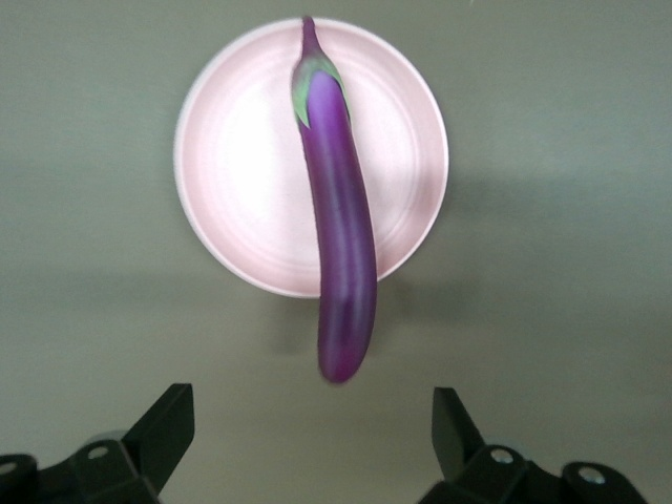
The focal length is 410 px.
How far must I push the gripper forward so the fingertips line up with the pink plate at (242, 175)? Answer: Approximately 15.8 cm.
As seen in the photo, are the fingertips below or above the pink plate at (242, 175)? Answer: The fingertips appear below the pink plate at (242, 175) in the photo.
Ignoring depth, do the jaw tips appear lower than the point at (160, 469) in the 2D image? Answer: No.
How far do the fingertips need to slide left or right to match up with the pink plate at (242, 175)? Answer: From here, 6.5 cm to the left.
